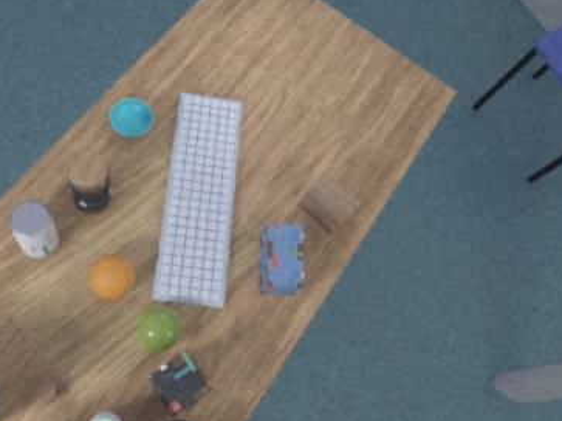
Distance between pixel [223, 288] and pixel [121, 259] please
I need it in mm. No need to be exact.
~195 millimetres
Checking: how far is the box at [281, 259] from my camera right now in mm? No need to be exact.
~1067 millimetres
how about pixel [175, 93], is it farther than 700 millimetres from the camera
Answer yes or no.
yes
Need the closer of pixel [121, 259] and pixel [431, 126] to the camera.
pixel [121, 259]
